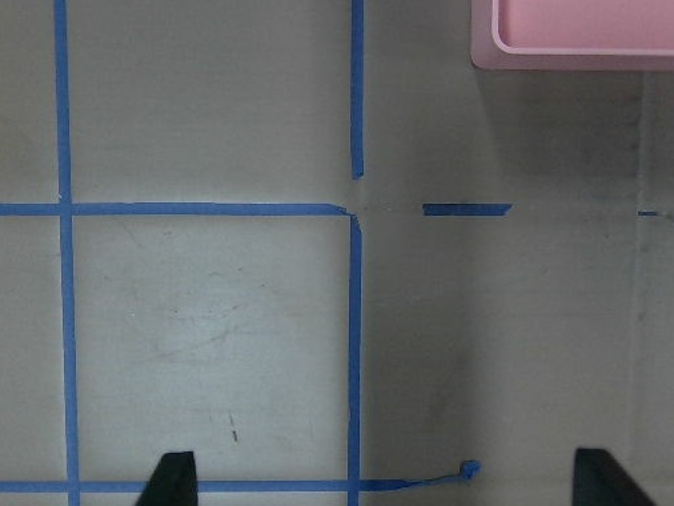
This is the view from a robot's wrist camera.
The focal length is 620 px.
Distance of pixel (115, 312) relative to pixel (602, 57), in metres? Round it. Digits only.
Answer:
0.43
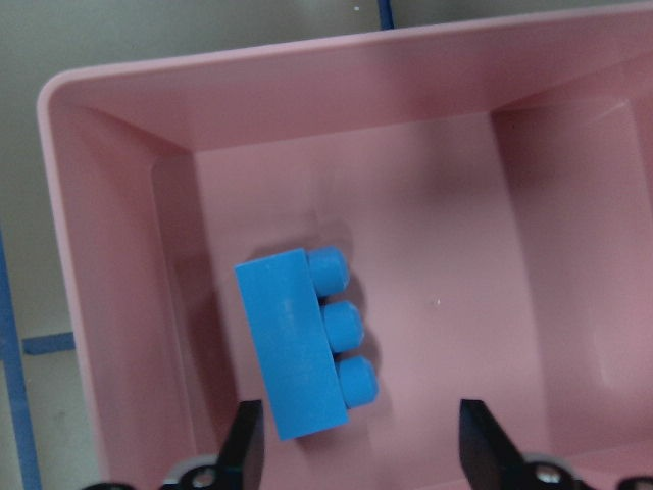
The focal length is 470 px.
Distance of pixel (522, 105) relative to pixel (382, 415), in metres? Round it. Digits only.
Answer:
0.21
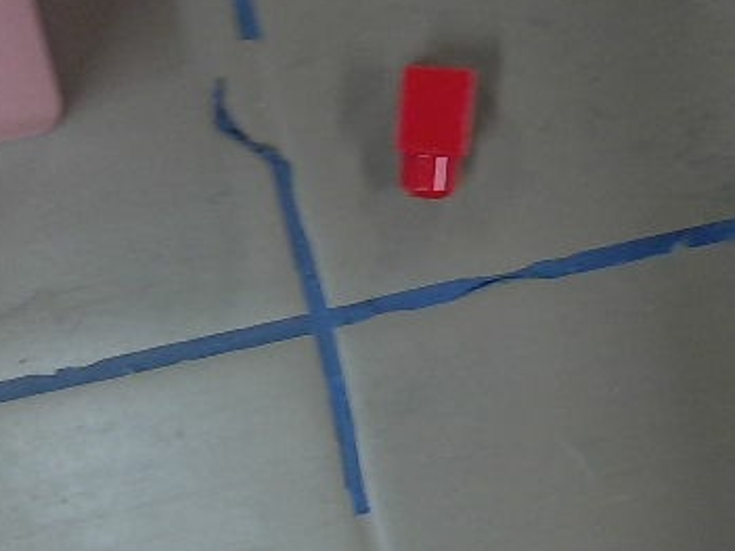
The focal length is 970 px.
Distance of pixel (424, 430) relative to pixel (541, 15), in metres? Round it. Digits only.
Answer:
0.21
